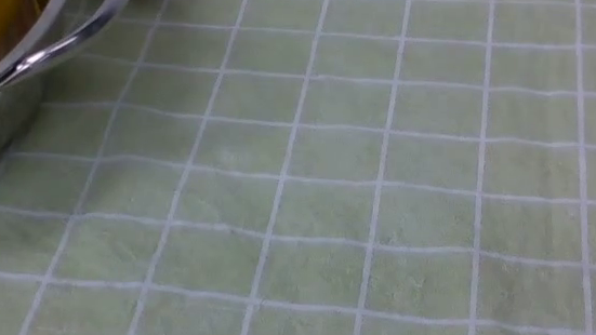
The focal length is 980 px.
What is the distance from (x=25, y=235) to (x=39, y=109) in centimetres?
9.2

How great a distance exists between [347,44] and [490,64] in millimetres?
81

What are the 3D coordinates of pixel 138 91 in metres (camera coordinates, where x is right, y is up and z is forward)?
(-0.087, 0.042, 0.542)

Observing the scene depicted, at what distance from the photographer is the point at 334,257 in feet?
1.479

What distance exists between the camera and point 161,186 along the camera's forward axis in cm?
48.7

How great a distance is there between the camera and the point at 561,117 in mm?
516

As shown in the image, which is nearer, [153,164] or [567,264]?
[567,264]

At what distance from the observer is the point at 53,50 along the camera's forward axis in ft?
1.462

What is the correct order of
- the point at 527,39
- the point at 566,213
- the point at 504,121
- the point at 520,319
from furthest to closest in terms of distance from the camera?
1. the point at 527,39
2. the point at 504,121
3. the point at 566,213
4. the point at 520,319

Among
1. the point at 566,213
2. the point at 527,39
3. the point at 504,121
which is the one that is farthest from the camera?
the point at 527,39

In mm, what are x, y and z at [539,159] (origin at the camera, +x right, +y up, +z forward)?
(120, 4, 493)

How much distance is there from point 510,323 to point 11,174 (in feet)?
0.844

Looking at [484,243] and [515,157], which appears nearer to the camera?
[484,243]

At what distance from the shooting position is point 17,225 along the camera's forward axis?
47.2 cm

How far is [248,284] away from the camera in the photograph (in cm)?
44.1

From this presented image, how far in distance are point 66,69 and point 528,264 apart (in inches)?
10.95

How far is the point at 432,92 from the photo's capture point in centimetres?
53.3

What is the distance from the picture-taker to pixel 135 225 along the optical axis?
469mm

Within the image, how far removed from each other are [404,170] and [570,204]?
0.267ft

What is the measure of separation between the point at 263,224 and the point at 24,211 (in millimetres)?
119

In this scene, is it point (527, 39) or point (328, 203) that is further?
point (527, 39)

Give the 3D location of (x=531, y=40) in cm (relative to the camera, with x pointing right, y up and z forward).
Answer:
(13.1, 7.1, 56.3)

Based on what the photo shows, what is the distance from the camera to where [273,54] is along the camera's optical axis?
562 mm
